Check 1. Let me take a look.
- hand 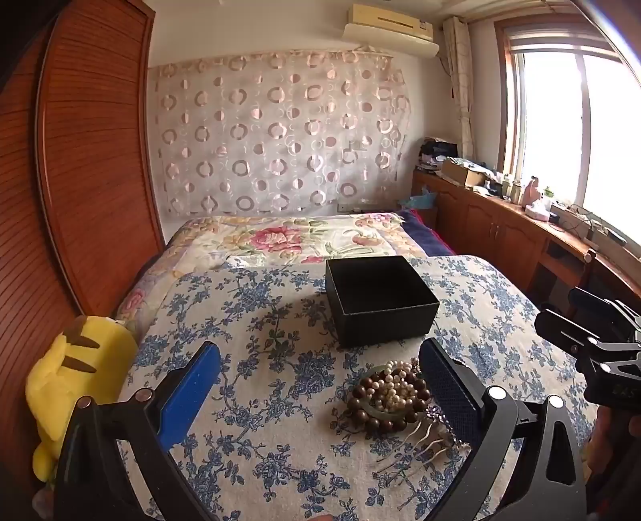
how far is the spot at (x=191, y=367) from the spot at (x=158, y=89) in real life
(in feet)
8.1
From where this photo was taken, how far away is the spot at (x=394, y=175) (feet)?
7.0
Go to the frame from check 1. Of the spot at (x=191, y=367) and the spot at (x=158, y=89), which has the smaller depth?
spot at (x=191, y=367)
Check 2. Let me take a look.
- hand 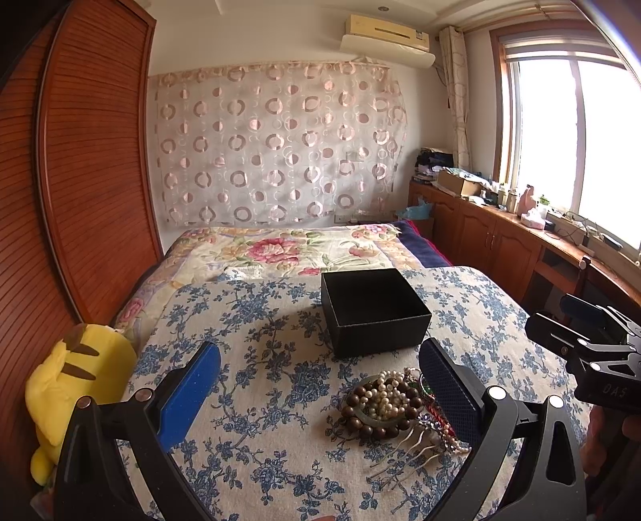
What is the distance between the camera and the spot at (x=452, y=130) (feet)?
5.9
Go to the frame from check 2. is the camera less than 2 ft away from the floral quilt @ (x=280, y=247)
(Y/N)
N
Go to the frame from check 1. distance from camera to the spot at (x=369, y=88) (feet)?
5.5
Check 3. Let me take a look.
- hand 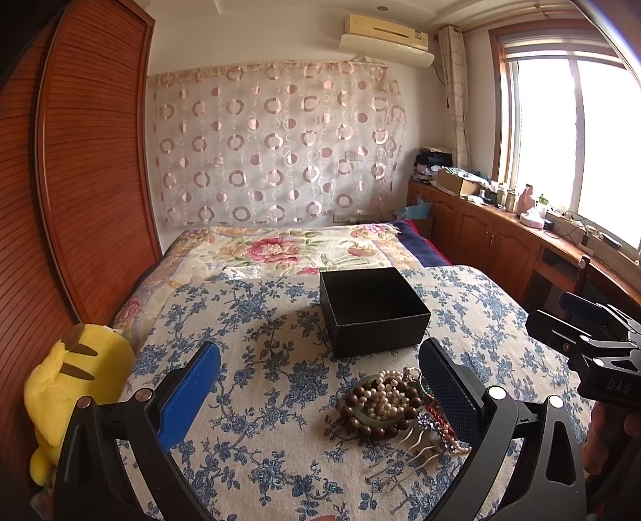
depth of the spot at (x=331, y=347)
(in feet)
1.0
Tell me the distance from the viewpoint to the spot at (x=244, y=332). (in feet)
1.1
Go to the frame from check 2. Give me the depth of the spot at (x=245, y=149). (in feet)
6.0
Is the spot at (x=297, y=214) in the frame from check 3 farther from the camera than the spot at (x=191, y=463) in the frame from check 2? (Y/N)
Y
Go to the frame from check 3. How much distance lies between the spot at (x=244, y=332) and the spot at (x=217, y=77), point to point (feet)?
7.2
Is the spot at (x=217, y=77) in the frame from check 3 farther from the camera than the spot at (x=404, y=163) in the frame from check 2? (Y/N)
N
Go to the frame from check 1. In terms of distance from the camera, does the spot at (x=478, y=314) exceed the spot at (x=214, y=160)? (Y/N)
N
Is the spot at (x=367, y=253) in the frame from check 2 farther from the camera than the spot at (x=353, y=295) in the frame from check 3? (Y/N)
Y
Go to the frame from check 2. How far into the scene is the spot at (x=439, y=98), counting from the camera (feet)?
5.9
